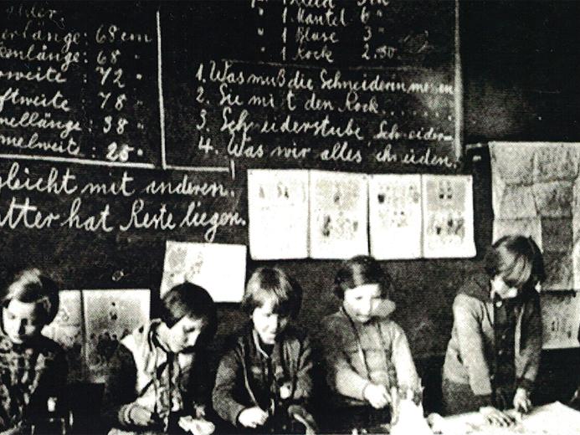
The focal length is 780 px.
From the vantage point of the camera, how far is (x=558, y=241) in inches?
101

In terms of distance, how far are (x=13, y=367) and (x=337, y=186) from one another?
106 centimetres

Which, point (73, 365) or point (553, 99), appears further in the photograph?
point (553, 99)

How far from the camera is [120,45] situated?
225 centimetres

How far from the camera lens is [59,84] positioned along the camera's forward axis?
221cm

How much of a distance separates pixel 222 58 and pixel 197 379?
948 mm

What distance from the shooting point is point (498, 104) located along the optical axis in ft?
8.24

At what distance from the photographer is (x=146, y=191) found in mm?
2256

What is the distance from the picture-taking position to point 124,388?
2.20m

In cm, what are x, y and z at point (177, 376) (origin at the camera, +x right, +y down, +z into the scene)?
(-32, 46, 224)

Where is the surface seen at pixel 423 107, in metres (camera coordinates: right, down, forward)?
(0.42, -0.35, 2.46)

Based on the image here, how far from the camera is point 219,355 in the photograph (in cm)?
228

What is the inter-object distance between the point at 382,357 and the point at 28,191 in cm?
115

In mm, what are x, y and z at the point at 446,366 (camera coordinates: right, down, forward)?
(486, 464, 2417)

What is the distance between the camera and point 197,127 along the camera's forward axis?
2297 millimetres

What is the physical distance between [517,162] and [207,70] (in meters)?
1.04

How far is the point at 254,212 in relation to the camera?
2.32m

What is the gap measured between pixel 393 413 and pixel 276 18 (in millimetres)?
1251

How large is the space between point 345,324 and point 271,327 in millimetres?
233
